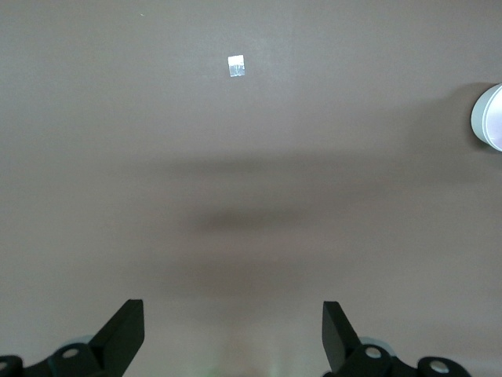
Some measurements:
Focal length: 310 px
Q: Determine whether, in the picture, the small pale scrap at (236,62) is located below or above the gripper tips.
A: Above
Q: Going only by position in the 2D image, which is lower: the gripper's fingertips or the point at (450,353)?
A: The point at (450,353)
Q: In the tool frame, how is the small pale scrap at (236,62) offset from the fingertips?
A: Left 1.7 centimeters; up 23.7 centimeters; forward 33.4 centimeters
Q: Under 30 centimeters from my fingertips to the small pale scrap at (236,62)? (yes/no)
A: No
